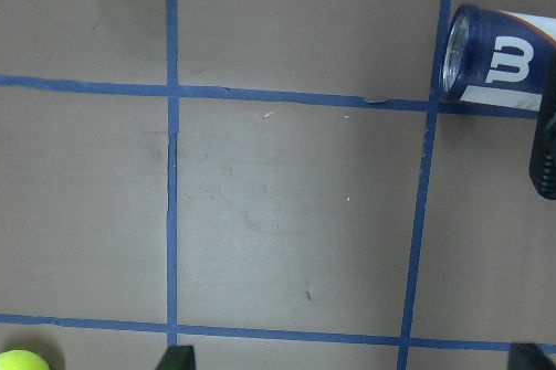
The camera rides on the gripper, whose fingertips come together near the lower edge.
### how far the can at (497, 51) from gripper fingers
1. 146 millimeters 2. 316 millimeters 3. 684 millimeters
2

